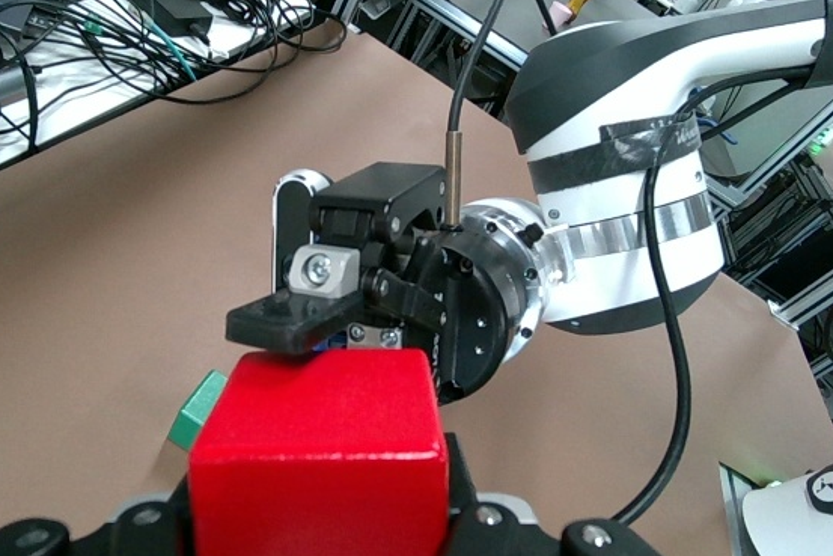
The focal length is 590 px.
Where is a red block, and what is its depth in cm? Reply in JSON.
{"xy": [320, 461], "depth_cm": 10.7}
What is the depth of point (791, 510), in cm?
71.1
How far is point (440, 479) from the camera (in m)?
0.108
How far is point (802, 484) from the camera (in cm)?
72.8
